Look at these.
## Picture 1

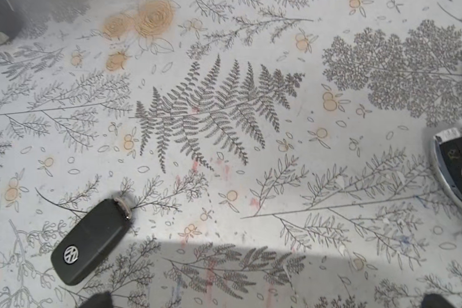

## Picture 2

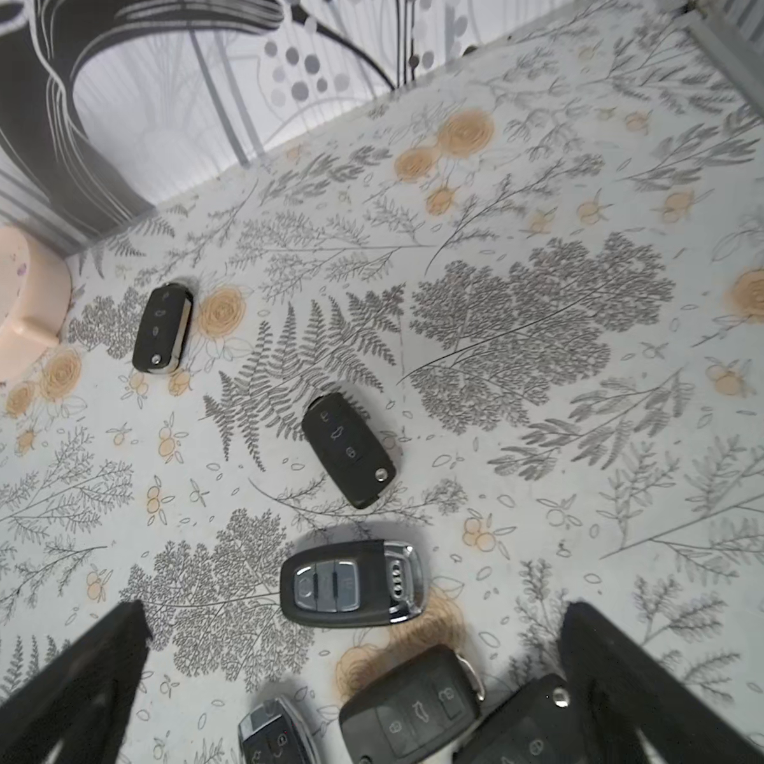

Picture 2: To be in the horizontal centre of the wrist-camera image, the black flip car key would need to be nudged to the right.
